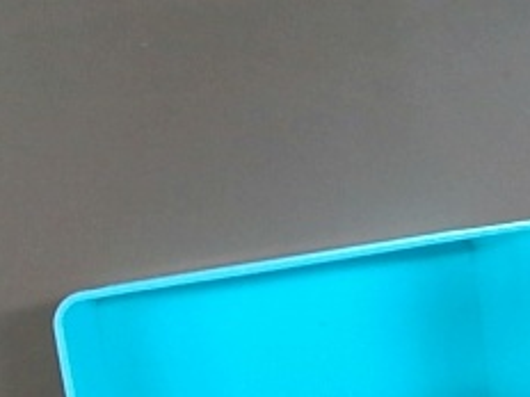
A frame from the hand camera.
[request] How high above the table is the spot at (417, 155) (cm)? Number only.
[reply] 0.0
